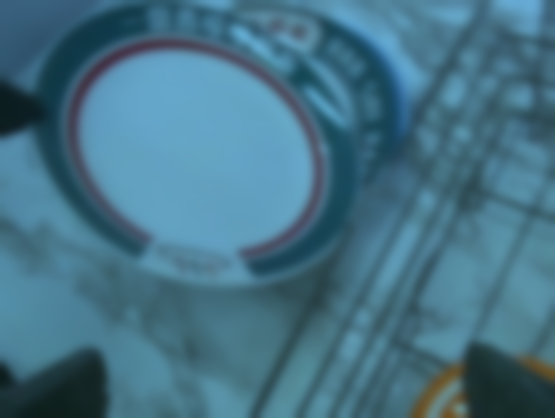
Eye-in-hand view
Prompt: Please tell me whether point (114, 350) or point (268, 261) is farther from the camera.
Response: Given point (114, 350) and point (268, 261), the farther one from the lens is point (114, 350).

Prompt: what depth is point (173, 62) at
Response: From the viewpoint of this photo, point (173, 62) is 37.9 cm away.

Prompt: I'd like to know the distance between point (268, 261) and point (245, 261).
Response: Point (268, 261) and point (245, 261) are 1.2 cm apart.

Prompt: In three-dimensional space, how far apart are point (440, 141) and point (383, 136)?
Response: The Euclidean distance from point (440, 141) to point (383, 136) measures 4.5 cm.

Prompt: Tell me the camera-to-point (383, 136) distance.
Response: In this image, the depth of point (383, 136) is roughly 41.7 cm.

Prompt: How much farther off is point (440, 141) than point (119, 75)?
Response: The depth gap between point (119, 75) and the farther point (440, 141) is 5.7 cm.

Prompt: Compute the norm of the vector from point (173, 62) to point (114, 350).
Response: The estimated distance from point (114, 350) to point (173, 62) is 19.4 cm.

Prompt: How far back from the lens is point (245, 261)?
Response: The z-distance from the camera to point (245, 261) is 35.2 cm.

